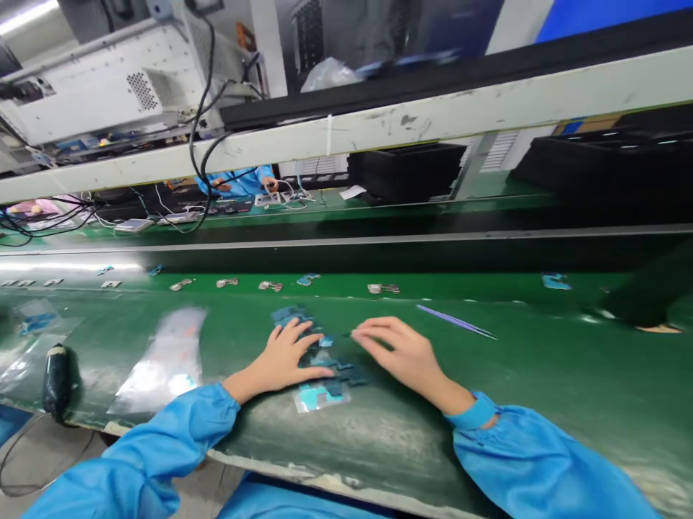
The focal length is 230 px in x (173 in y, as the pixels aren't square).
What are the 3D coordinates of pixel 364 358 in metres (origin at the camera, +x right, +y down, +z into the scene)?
(0.028, 0.239, 0.451)

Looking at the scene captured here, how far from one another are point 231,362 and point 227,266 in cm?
43.8

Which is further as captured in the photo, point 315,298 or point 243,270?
point 243,270

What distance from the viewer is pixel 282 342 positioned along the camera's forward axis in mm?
420

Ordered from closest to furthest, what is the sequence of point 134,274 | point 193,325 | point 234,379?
point 234,379
point 193,325
point 134,274

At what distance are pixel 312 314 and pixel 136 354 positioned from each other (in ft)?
1.379

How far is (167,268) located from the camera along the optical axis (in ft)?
2.235

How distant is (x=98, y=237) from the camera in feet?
3.458

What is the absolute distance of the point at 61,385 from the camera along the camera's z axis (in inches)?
11.18

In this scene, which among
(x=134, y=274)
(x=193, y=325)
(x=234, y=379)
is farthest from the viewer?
(x=134, y=274)

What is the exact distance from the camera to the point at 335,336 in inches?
19.08

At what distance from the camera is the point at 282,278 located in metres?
0.652

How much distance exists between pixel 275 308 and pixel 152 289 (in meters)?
0.436

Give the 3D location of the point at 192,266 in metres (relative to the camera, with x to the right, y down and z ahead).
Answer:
(-0.533, 0.034, 0.697)

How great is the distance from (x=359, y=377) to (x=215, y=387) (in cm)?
24.2

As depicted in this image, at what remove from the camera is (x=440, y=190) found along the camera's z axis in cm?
110.2

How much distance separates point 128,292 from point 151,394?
450 mm

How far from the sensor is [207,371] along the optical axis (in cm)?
38.1

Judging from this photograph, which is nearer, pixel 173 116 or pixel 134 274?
pixel 173 116

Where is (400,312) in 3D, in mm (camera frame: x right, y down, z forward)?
(104, 150, 559)

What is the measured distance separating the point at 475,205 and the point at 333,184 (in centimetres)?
71.0

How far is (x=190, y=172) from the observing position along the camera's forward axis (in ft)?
0.976
